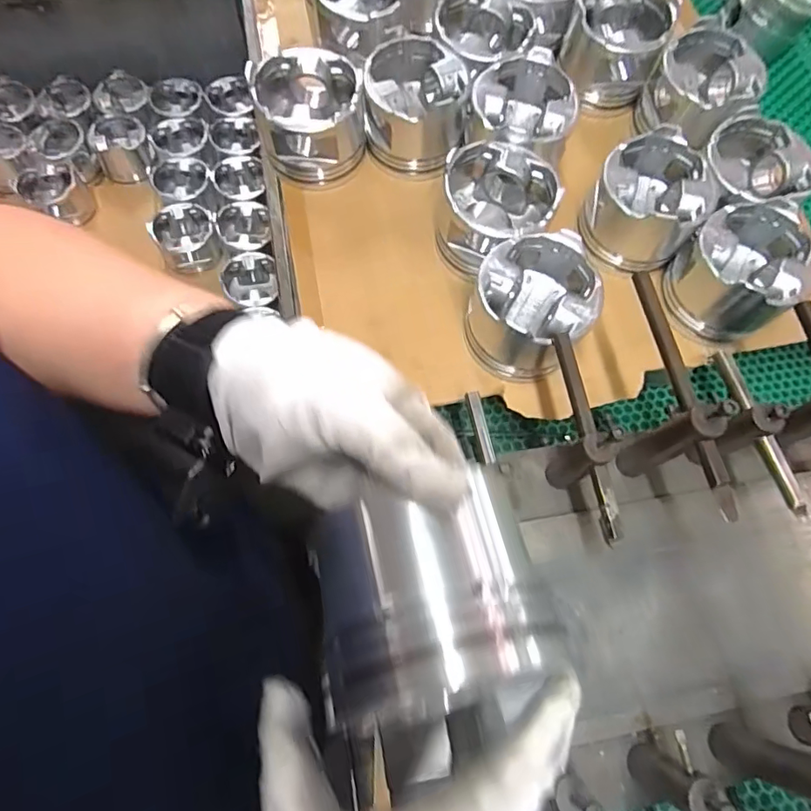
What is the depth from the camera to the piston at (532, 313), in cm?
43.8
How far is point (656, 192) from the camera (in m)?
0.44
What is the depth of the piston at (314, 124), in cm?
49.3
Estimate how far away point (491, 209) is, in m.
0.43
